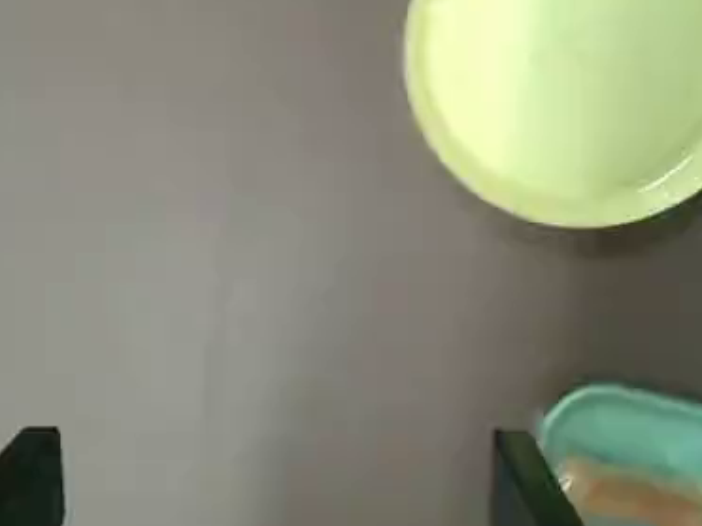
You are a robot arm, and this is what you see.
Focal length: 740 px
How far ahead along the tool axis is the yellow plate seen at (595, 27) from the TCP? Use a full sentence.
The remaining forward travel before the fingers are even with the yellow plate seen at (595, 27) is 251 millimetres.
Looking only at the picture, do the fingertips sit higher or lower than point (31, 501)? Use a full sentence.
The fingertips are higher in the picture.
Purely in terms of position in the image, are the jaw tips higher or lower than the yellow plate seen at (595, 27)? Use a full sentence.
In the image, the jaw tips appear lower than the yellow plate seen at (595, 27).
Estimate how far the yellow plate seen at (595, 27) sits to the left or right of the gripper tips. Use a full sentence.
Compared with the fingertips, the yellow plate seen at (595, 27) sits off to the side by 150 millimetres right.
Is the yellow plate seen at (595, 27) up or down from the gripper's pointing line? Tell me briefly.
Shift up.
